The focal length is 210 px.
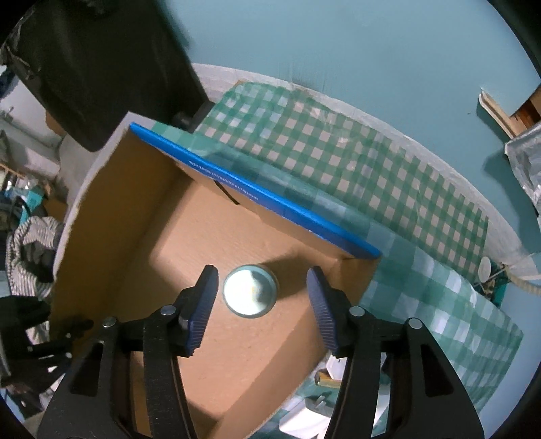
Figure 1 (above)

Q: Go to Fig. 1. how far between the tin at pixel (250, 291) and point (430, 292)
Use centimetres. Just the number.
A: 22
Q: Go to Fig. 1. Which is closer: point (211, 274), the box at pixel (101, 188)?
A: point (211, 274)
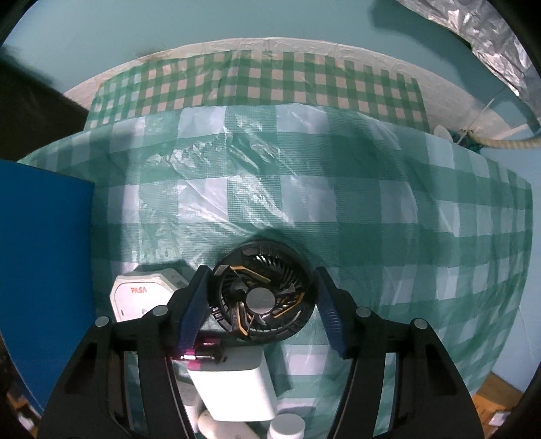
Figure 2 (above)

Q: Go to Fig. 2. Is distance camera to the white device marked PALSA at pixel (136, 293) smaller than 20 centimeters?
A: yes
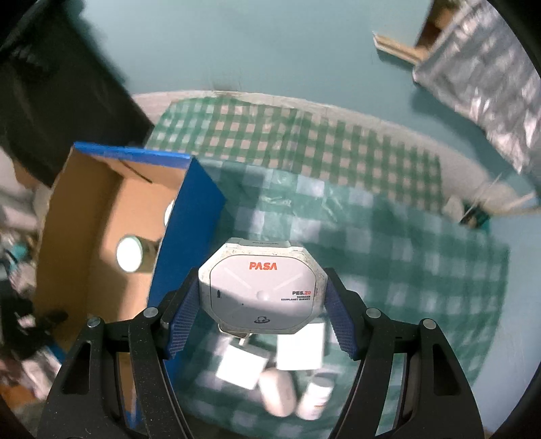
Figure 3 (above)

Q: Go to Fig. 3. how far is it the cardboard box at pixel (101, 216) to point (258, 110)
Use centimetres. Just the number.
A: 62
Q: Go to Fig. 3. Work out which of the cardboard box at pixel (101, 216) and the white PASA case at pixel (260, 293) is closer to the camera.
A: white PASA case
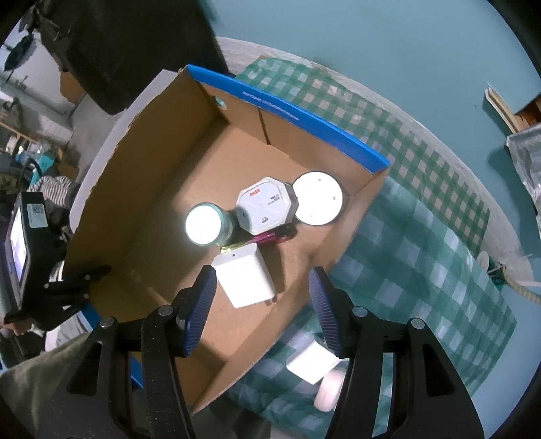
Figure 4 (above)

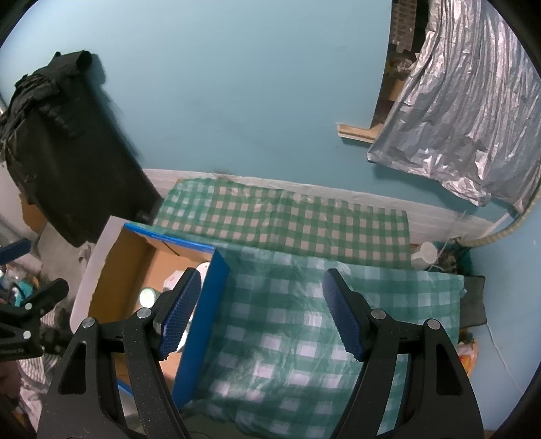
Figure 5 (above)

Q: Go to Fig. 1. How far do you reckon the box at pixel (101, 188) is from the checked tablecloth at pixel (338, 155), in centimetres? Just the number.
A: 61
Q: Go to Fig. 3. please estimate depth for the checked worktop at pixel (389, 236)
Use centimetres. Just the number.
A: 24
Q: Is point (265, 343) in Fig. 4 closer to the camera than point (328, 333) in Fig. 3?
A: yes
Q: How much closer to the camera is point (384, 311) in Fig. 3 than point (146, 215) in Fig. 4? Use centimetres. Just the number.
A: 6
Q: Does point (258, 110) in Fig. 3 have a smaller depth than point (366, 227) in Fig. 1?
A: no
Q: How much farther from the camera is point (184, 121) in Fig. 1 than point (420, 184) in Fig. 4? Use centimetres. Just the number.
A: 34
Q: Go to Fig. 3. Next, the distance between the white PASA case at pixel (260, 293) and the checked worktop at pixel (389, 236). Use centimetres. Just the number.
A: 21
